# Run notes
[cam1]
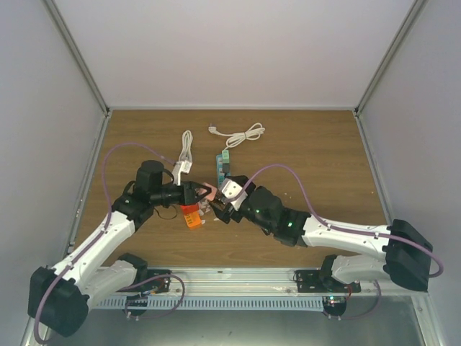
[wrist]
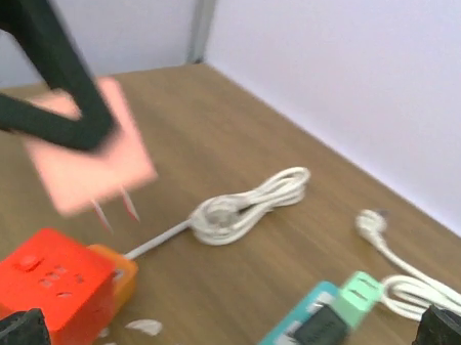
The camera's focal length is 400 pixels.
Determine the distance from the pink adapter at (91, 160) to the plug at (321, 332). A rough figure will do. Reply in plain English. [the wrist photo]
Measured in 3D, the distance from the pink adapter at (91, 160) to the plug at (321, 332) is 20cm.
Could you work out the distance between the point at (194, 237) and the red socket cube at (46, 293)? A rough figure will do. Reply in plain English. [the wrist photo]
A string stretched from the point at (194, 237) to the red socket cube at (46, 293) would measure 21cm.
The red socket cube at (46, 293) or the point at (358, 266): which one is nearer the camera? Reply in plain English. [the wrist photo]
Of the two, the red socket cube at (46, 293) and the point at (358, 266), the one nearest the camera is the red socket cube at (46, 293).
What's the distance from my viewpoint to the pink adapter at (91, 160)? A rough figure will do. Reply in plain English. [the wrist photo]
The pink adapter at (91, 160) lies at roughly 15cm from the camera.
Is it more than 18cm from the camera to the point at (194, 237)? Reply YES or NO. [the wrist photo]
YES
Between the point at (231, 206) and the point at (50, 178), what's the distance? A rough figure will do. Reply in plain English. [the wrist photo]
The 3D distance between the point at (231, 206) and the point at (50, 178) comes to 29cm.
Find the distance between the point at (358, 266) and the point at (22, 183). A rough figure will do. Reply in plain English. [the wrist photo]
The point at (22, 183) lies at a distance from the point at (358, 266) of about 38cm.
